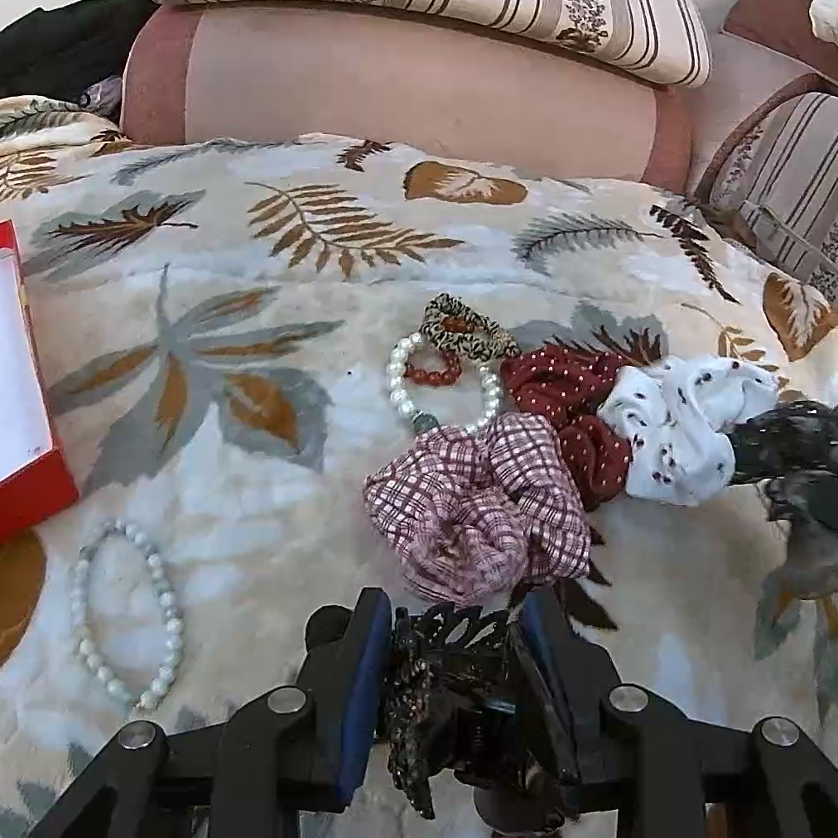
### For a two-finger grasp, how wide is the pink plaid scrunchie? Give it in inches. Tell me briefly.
Around 3.0 inches across.

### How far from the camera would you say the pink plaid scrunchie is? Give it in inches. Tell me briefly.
6.8 inches or so.

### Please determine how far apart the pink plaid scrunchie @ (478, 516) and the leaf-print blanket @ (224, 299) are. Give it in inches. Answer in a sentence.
My estimate is 7.8 inches.

